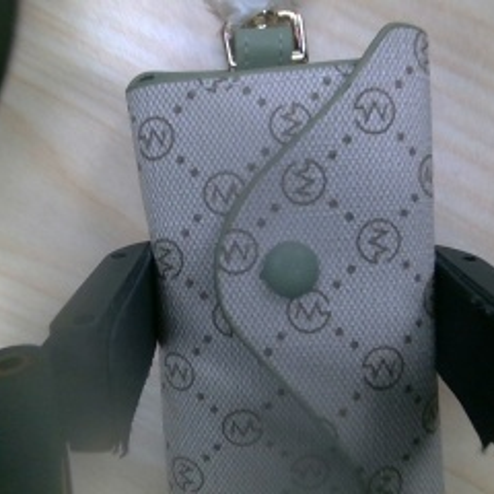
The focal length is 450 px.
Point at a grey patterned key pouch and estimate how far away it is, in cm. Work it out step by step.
Pixel: (285, 268)
Edge pixels: (159, 269), (433, 258)
Span in the image = √((433 − 159)² + (269 − 258)²) = 274 px
Actual span ≈ 5.0 cm
Depth = focal length × actual span / span in the image = 450 × 5.0 / 274 = 8.2 cm
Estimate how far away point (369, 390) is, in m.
0.082
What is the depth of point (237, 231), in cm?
7.8
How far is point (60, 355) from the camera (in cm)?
6.7
